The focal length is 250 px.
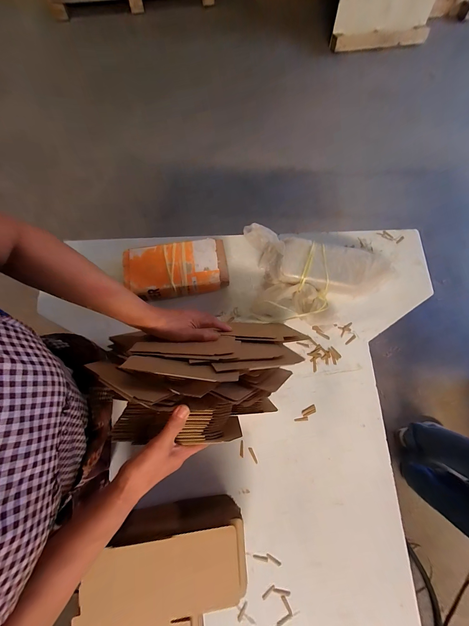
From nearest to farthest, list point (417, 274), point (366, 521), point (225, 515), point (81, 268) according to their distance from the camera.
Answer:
point (81, 268), point (225, 515), point (366, 521), point (417, 274)

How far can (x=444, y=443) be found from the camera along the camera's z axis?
1079 millimetres

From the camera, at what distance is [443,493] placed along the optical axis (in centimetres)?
104.9

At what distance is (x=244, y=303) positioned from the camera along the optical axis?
25.15 inches

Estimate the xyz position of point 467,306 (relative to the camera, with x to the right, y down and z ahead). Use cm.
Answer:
(137.9, -4.4, 150.5)

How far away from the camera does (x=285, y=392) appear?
596mm

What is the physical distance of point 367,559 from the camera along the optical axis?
1.710 ft

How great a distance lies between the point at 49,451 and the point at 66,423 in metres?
0.048

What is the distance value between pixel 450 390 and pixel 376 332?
113.1 cm

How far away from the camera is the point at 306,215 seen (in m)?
1.518

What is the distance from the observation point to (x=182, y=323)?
44.1 centimetres

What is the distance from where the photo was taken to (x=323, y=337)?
0.626 m

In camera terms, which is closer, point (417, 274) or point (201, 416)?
point (201, 416)

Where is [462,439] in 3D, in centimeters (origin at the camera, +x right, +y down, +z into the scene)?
(90.3, 50.0, 101.1)

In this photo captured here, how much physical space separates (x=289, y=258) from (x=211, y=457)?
0.488 metres

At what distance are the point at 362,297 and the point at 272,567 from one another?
62.4 cm

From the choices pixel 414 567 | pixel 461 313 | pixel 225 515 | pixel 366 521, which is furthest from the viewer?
pixel 461 313

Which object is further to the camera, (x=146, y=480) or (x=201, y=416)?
(x=201, y=416)

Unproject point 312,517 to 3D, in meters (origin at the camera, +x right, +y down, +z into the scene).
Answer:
(0.165, 0.431, 0.540)

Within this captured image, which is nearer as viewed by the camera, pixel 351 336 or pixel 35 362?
pixel 35 362

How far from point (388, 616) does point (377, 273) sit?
68.2cm

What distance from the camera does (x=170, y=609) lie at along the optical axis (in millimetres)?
397

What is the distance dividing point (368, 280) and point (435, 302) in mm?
1255
